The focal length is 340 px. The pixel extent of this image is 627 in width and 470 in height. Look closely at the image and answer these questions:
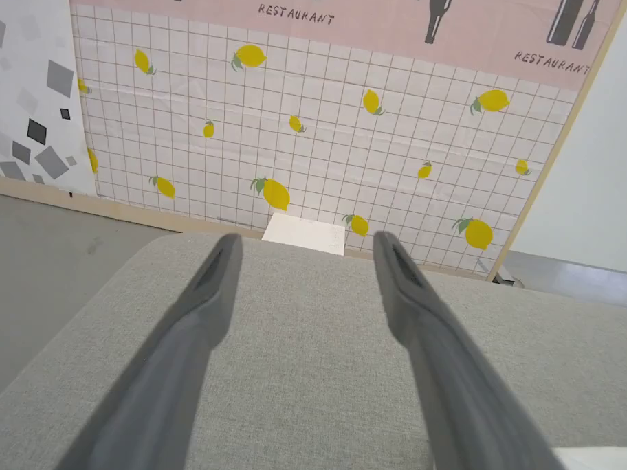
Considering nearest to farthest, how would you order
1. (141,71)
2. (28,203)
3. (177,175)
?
(141,71) < (177,175) < (28,203)

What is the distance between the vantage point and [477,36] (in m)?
0.760

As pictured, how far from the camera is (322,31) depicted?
0.776 metres

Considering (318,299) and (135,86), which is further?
(135,86)

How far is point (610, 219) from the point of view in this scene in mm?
1136

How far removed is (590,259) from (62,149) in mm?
1811

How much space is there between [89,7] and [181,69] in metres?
0.271

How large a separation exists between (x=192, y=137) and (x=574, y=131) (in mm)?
1114

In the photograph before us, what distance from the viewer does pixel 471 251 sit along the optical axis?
1035 millimetres

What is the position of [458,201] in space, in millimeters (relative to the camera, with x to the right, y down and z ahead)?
(405, -95, 963)

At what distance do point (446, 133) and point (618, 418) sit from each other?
70.2cm

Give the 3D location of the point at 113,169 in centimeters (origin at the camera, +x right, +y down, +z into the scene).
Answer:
(-62.8, -20.7, 101.2)

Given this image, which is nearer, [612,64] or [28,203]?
[612,64]

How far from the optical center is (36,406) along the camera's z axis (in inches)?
9.96

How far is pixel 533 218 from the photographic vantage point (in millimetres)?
1153

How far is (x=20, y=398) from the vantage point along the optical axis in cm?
25.7

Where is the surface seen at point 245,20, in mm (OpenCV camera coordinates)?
(-164, -515, 774)

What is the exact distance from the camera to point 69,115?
92.7 cm

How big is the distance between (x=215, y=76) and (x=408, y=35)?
1.585 ft

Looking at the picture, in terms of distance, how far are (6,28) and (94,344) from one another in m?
1.047

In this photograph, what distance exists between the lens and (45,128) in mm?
956

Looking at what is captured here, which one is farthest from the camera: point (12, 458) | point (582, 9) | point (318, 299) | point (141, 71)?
point (141, 71)

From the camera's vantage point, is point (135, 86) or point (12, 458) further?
point (135, 86)
